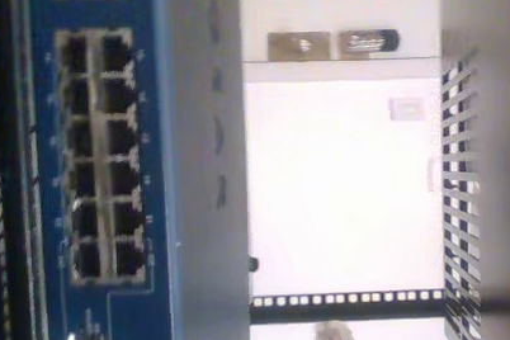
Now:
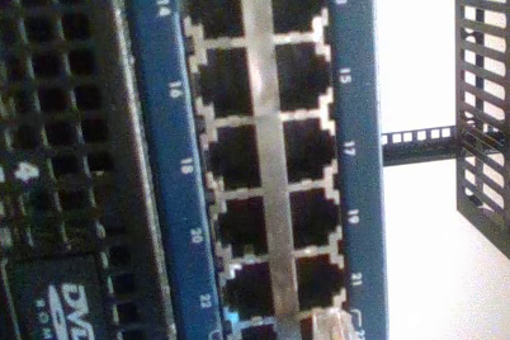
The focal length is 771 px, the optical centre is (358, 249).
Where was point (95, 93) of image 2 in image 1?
[2, 90]
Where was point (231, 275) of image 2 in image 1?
[75, 206]
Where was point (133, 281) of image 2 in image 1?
[11, 193]
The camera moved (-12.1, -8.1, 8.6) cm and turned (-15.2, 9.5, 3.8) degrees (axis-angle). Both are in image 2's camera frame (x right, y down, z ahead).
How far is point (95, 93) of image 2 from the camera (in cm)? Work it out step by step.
Match in image 1: (2, 90)
Lens distortion: small
Corrected for the turn = (2, 90) rotated by (15.2, -9.5, -3.8) degrees = (-235, -138)
Disparity in x = -235 - 95 = -330 px
Pixels from centre = -235 - 358 = -593 px
Depth = (focal length · move right - pixels from centre · move ahead) / disparity = (771 · (-12.1) - (-593) · 8.6) / (-330) = (-9329.1 - (-5099.8)) / (-330) = -4229.3 / (-330) = 12.8 cm
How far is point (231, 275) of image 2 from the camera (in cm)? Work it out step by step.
Match in image 1: (75, 206)
Lens distortion: small
Corrected for the turn = (75, 206) rotated by (15.2, -9.5, -3.8) degrees = (-111, 6)
Disparity in x = -111 - 231 = -342 px
Pixels from centre = -111 - 358 = -469 px
Depth = (focal length · move right - pixels from centre · move ahead) / disparity = (771 · (-12.1) - (-469) · 8.6) / (-342) = (-9329.1 - (-4033.4)) / (-342) = -5295.7 / (-342) = 15.5 cm
